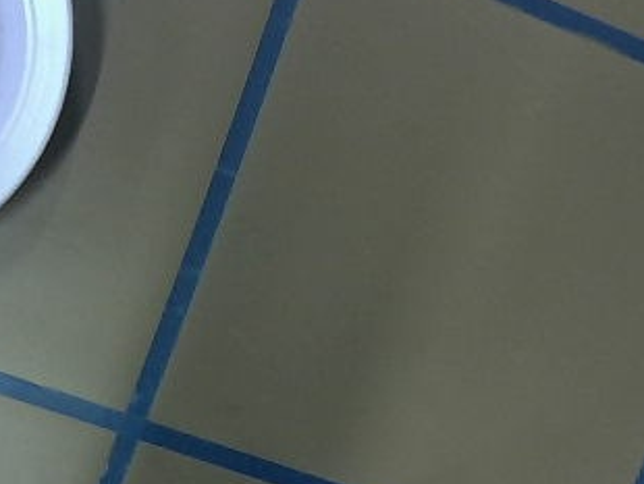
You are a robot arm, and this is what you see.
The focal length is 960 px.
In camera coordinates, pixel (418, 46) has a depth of 17 in.
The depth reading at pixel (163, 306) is 17 in.
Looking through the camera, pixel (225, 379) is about 17 in away.
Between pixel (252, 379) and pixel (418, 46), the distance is 6 in.
